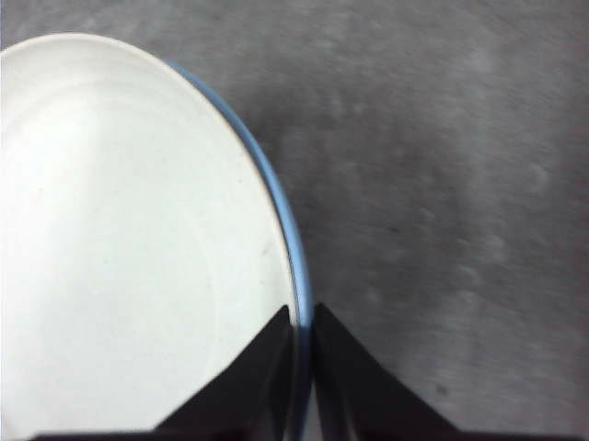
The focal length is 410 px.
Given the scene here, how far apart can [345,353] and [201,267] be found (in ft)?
0.245

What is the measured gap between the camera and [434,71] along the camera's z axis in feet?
0.834

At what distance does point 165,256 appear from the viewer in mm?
154

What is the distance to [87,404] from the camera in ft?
0.543

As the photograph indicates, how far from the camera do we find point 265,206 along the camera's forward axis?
0.124 meters

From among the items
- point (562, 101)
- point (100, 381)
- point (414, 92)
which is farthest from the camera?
point (414, 92)

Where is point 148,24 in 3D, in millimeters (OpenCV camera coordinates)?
(-138, -176, 376)

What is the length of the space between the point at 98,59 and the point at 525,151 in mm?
205

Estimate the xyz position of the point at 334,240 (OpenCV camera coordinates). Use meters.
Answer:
(0.019, 0.012, 0.243)

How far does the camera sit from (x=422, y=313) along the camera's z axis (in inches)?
8.39

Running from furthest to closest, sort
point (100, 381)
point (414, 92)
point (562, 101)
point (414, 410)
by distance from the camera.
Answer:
point (414, 92), point (562, 101), point (100, 381), point (414, 410)

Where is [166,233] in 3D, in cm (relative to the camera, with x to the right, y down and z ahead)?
(-5.0, 0.5, 15.4)

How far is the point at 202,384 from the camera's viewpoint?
147mm

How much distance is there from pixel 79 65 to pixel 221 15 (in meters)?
0.217

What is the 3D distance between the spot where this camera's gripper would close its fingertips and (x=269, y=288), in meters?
0.018

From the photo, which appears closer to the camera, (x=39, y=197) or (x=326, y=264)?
(x=39, y=197)

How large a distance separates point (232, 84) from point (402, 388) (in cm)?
28.2

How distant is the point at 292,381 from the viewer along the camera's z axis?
0.106m

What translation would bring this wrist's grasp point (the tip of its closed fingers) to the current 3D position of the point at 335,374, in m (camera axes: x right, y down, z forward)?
(0.006, 0.002, -0.039)

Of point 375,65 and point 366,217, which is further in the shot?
point 375,65

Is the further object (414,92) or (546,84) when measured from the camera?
(414,92)

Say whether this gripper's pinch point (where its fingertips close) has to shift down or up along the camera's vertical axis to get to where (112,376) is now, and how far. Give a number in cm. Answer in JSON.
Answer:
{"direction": "down", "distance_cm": 3.1}

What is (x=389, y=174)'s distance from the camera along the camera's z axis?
0.800ft

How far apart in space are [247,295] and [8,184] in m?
0.124

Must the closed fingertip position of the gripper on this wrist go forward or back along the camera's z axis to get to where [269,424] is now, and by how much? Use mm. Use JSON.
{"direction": "back", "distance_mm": 41}

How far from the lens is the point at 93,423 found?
164 mm

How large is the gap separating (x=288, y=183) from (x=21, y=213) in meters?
0.144
